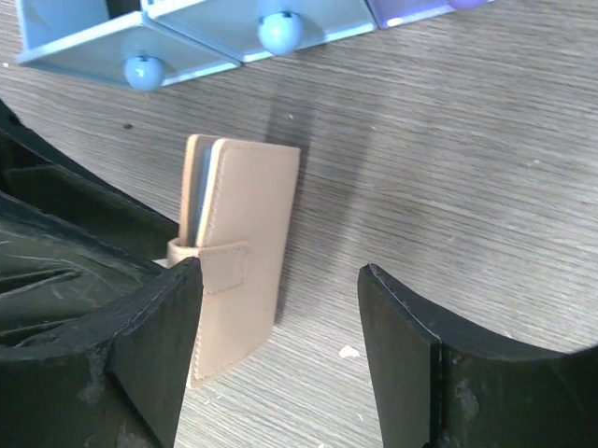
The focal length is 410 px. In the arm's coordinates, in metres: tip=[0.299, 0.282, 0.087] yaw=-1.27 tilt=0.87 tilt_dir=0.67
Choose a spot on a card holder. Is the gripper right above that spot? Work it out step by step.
Card holder: pixel (239, 173)
Going straight down, the gripper lands at: (334, 246)
Gap right in the picture ≈ -0.022 m
Gap up in the picture ≈ 0.037 m
Picture right, in the arm's axes = (cos(yaw), sin(yaw)) = (cos(-1.27), sin(-1.27)) = (0.296, -0.955)
Picture up, in the arm's axes = (-sin(yaw), cos(yaw)) = (0.955, 0.296)
Move = gap right × picture right + gap up × picture up = -0.022 × (0.296, -0.955) + 0.037 × (0.955, 0.296) = (0.029, 0.032) m
New position = tip + move = (0.299, 0.282) + (0.029, 0.032) = (0.328, 0.314) m
Length of the move = √(0.029² + 0.032²) = 0.043 m
Lined up (within 0.02 m)? 0.043 ≥ 0.02, so no
